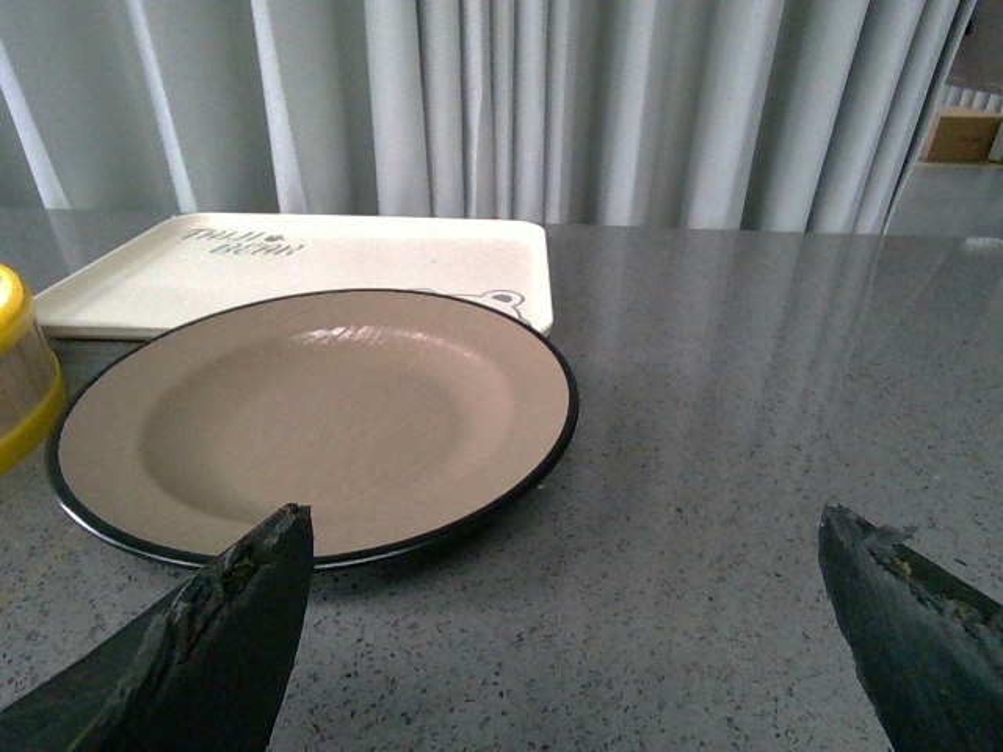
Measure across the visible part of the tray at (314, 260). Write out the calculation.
True span ≈ 39.1 cm
Edges: (64, 277), (548, 272)
Apparent span = √((548 − 64)² + (277 − 272)²) = 484 px
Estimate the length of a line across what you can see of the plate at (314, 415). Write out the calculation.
True span ≈ 21.1 cm
Edges: (46, 450), (578, 411)
Apparent span = √((578 − 46)² + (450 − 411)²) = 533 px
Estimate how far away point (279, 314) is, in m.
0.359
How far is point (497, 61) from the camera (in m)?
0.606
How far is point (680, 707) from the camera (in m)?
0.207
